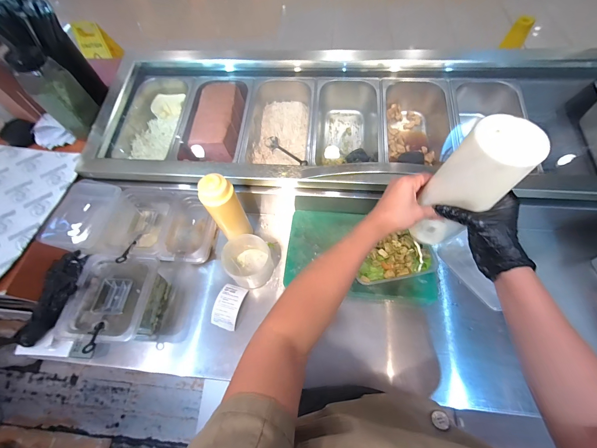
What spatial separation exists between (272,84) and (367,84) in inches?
10.11

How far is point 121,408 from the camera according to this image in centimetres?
117.9

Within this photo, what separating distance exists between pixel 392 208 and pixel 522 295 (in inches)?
7.82

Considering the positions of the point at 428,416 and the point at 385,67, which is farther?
the point at 385,67

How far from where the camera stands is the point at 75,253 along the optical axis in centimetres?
59.2

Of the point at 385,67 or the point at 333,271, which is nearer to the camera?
the point at 333,271

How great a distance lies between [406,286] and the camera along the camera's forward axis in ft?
1.818

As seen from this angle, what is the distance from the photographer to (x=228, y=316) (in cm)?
56.3

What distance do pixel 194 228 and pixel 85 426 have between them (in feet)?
4.310

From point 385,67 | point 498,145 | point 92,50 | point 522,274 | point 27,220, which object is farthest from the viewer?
point 92,50

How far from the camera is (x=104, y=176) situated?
0.630 m

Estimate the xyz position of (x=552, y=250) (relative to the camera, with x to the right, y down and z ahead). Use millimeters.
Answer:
(639, 67, 652)

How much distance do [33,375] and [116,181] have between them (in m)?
1.419

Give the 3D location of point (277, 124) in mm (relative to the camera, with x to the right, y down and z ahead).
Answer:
(-61, -290, 755)

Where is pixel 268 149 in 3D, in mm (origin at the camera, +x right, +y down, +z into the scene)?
(-85, -207, 725)

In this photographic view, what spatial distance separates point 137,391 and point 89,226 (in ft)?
3.450

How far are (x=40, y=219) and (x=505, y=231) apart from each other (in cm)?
88.9

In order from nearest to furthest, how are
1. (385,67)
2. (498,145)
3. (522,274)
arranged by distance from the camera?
(498,145) < (522,274) < (385,67)

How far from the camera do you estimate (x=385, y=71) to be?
71.9cm

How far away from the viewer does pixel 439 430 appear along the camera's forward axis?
0.276 meters

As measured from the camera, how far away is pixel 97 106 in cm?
69.0

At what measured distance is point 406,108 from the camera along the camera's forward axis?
0.773 m

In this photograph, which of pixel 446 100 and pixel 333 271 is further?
pixel 446 100
